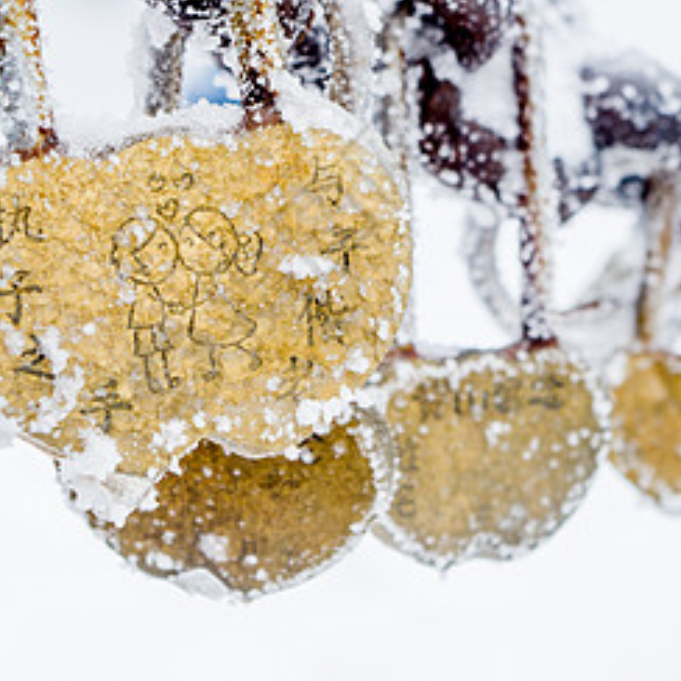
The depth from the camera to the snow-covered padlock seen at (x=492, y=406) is 25 cm.
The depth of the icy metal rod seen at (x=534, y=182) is 26 cm.
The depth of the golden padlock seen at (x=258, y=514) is 22 cm.
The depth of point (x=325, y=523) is 22 cm.
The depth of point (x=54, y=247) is 18 cm.
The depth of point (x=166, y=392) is 19 cm.
